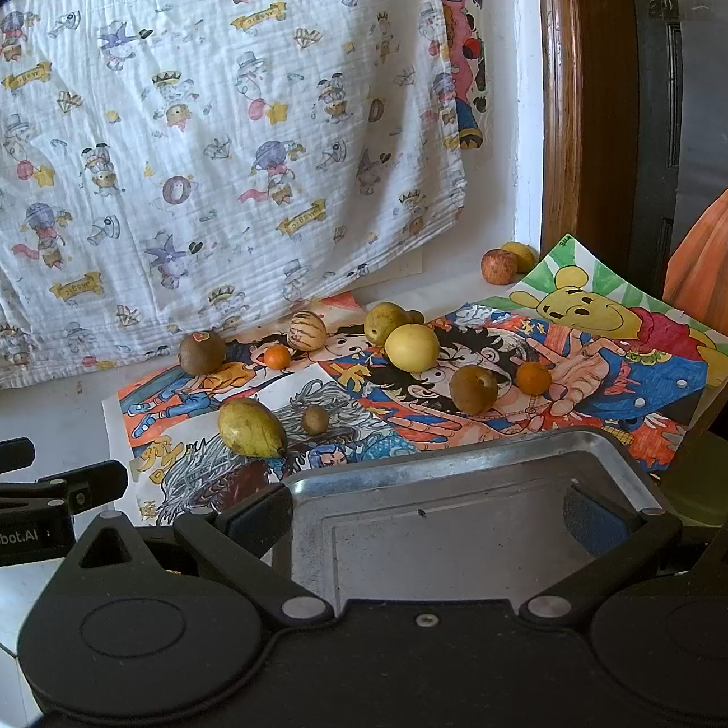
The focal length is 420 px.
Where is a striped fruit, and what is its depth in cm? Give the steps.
Position in the image: (306, 335)
Edges: (303, 351), (312, 312)
Apparent size = sqrt((312 - 303)**2 + (351 - 312)**2) = 40 px
Physical size ~ 5.0 cm
Distance = focal length * physical size / apparent size = 420 * 5.0 / 40 = 52.5 cm
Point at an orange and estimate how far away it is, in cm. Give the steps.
Position in the image: (533, 377)
Edges: (517, 371), (549, 387)
Apparent size = sqrt((549 - 517)**2 + (387 - 371)**2) = 36 px
Physical size ~ 3.8 cm
Distance = focal length * physical size / apparent size = 420 * 3.8 / 36 = 44.3 cm
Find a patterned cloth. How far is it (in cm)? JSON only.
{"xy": [185, 165], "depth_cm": 37.5}
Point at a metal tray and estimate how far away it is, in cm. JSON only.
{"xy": [471, 522], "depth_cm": 30.7}
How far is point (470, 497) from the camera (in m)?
0.328
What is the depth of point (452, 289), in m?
0.693
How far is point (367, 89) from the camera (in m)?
0.455
